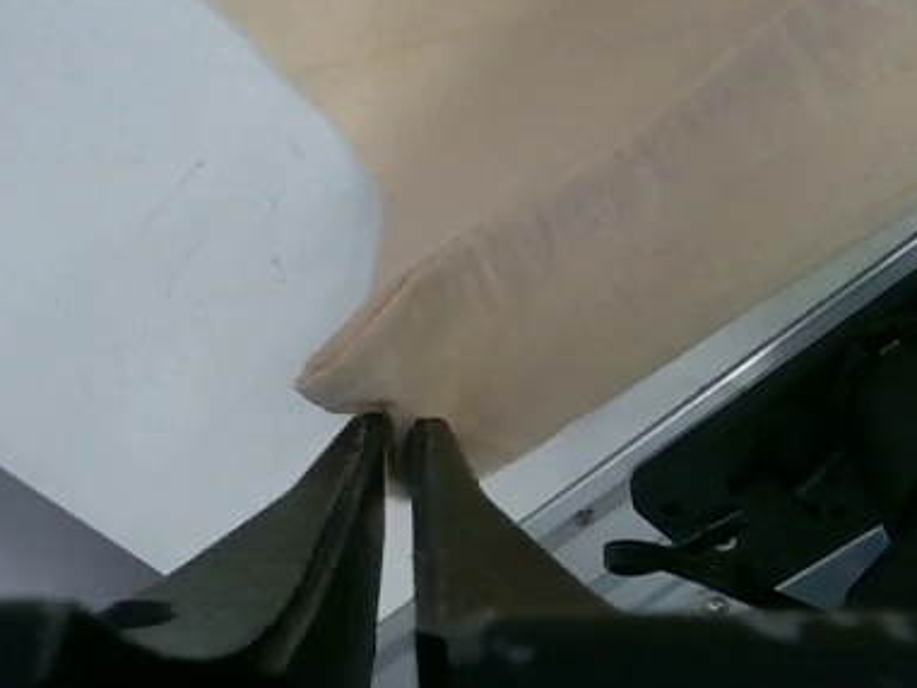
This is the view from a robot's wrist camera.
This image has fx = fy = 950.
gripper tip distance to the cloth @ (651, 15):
154 mm.
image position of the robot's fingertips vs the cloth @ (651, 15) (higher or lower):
Lower.
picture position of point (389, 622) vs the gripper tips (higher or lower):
Lower.
